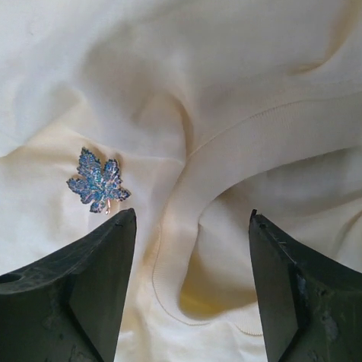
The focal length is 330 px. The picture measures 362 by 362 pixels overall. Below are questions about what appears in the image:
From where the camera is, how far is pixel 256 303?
0.173 meters

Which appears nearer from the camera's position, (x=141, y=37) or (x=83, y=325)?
(x=83, y=325)

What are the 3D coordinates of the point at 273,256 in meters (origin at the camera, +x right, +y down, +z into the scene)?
(0.028, 0.023, 0.098)

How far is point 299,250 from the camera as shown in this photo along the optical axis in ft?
0.309

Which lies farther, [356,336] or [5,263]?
[5,263]

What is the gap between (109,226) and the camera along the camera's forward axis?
0.121 m

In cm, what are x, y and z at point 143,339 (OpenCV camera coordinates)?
(-2.5, 11.1, 22.9)

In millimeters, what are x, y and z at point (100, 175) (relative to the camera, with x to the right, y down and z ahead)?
(-46, -3, 193)

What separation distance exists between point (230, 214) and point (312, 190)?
4.5 centimetres

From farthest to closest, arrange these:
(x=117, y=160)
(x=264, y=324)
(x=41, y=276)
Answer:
(x=117, y=160) > (x=264, y=324) > (x=41, y=276)

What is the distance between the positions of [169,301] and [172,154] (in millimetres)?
86

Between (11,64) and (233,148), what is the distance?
0.115 meters

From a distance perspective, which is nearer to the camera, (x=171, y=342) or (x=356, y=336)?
(x=356, y=336)

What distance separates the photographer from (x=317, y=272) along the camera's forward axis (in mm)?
77

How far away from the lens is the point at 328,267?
8.0 centimetres

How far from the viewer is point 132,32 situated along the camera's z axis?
131mm

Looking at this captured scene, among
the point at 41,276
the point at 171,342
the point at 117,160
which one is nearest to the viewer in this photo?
the point at 41,276

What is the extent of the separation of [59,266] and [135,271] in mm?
116

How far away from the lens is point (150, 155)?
16.3 centimetres

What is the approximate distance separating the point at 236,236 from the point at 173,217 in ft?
0.115

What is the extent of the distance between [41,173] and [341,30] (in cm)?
17.2

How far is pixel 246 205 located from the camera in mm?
164

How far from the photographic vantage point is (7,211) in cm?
20.4
